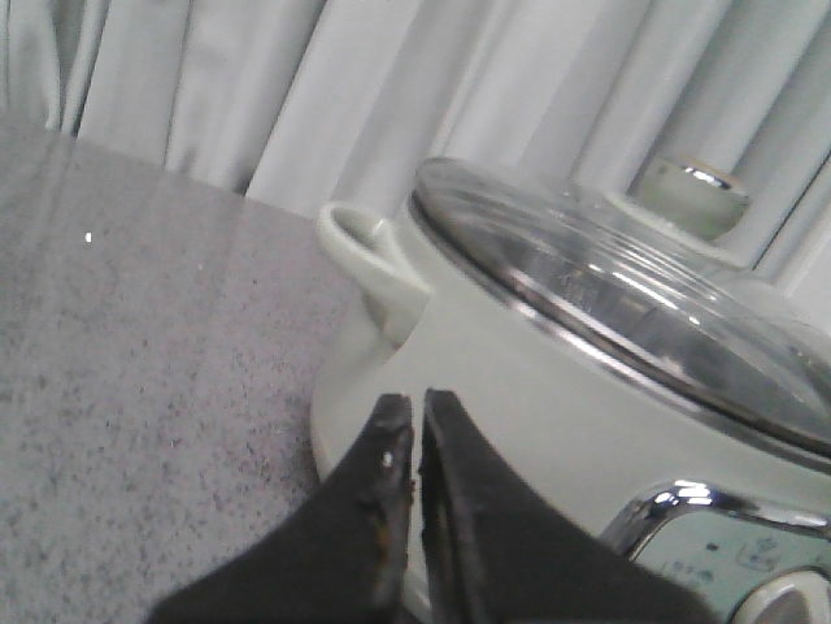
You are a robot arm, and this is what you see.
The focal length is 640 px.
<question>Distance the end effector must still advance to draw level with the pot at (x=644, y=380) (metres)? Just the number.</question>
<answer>0.078</answer>
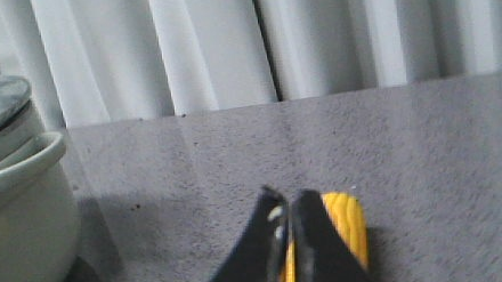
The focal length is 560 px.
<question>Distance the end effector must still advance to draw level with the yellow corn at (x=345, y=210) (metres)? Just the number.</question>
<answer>0.211</answer>
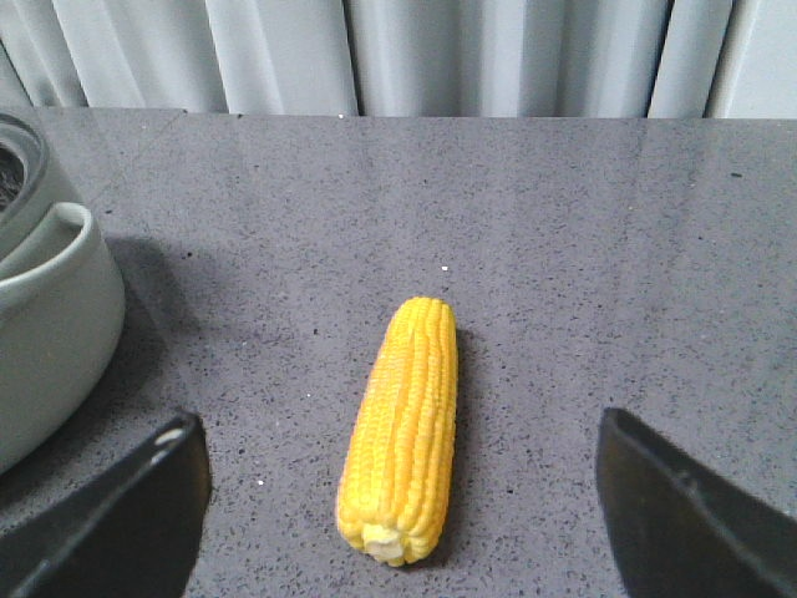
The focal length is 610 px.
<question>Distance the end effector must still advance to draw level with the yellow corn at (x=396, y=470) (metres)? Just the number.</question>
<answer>0.129</answer>
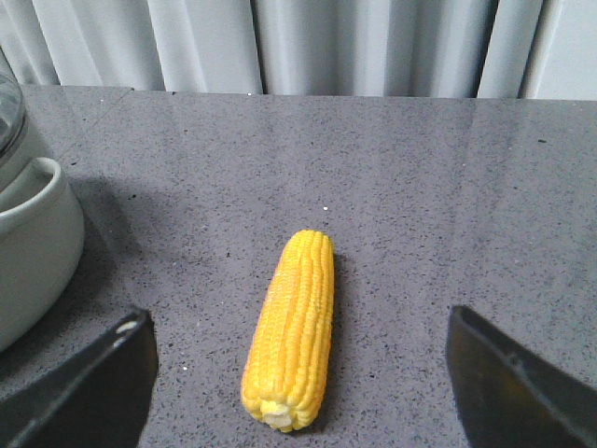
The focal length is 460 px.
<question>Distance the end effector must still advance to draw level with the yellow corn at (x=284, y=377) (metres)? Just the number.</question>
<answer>0.117</answer>
